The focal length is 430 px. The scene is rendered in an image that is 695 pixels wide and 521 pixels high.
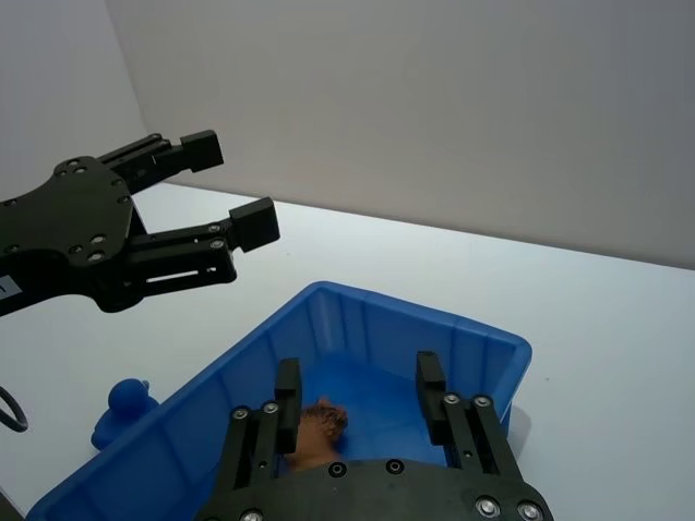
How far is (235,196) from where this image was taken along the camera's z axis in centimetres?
74.4

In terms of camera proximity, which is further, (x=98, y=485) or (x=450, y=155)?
(x=450, y=155)

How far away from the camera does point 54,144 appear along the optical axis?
2.286ft

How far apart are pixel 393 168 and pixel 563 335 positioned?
0.302m

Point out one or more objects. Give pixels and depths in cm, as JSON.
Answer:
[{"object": "blue rubber duck", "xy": [128, 397], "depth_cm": 31.5}, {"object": "box", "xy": [359, 326], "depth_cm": 34.7}, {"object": "lion", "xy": [314, 429], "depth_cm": 28.4}]

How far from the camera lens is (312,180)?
65.9 centimetres

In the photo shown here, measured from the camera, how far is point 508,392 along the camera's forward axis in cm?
24.1

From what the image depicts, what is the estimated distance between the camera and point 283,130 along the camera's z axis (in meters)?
0.639

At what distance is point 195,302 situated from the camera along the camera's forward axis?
0.491 meters

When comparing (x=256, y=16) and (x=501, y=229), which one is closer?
(x=501, y=229)

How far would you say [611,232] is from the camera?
464 mm

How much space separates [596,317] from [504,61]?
271 millimetres

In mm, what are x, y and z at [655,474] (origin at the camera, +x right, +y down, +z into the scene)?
(191, 133, 265)

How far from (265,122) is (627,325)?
53.3cm

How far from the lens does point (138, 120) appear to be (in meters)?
0.804

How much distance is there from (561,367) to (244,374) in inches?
9.75

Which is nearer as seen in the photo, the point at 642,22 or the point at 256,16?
the point at 642,22

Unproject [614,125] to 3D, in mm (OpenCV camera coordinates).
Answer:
(261, -132, 416)
